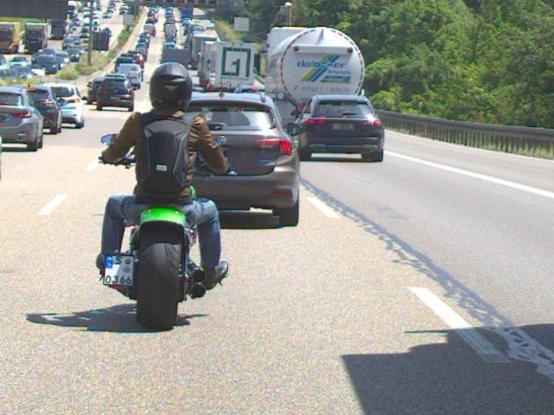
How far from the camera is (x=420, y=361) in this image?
1605 centimetres

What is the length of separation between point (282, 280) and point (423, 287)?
1.19 meters

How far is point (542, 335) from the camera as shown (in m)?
17.8

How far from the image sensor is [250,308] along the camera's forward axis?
64.6 ft

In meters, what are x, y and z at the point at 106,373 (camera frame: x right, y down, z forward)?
(-0.91, 0.88, 14.97)

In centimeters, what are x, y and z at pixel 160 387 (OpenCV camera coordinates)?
(-60, 92, 1445)

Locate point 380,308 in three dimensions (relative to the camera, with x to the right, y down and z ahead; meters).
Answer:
(0.73, 0.71, 19.90)

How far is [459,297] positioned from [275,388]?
691cm

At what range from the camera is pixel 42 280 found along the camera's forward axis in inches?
864

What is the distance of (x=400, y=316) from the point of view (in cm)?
1919

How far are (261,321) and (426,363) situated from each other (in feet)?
9.32

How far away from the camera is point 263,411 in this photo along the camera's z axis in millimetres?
13449

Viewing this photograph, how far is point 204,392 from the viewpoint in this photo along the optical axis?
1422 centimetres

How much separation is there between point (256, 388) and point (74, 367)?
1250 mm

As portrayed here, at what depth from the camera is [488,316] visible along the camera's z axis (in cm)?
1956

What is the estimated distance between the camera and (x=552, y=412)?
13.6m
